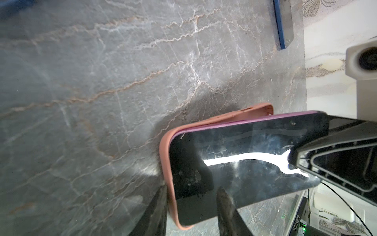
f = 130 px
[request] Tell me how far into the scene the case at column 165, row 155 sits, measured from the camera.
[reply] 0.090m
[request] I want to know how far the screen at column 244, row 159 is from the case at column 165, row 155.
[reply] 0.065m
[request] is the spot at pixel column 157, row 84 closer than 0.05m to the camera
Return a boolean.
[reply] false
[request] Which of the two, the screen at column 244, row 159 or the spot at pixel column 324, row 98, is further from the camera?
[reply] the spot at pixel column 324, row 98
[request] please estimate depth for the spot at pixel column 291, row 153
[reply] 0.123m
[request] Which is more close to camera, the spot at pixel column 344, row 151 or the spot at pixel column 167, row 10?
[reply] the spot at pixel column 167, row 10
